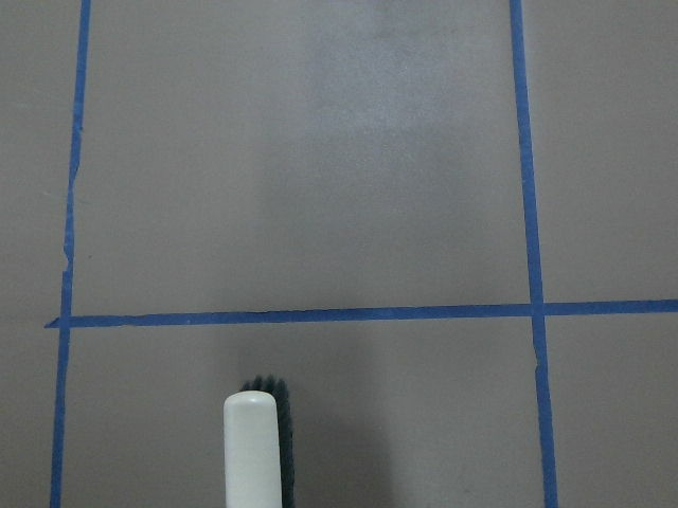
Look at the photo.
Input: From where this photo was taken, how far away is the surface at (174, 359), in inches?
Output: 16.3 inches
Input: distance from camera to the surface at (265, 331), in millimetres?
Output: 410 millimetres
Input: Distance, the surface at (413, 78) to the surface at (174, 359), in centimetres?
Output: 31.7 centimetres
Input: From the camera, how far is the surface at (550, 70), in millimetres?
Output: 414 millimetres
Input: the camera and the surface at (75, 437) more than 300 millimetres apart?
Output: Yes
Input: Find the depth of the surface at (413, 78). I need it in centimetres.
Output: 42.6 centimetres
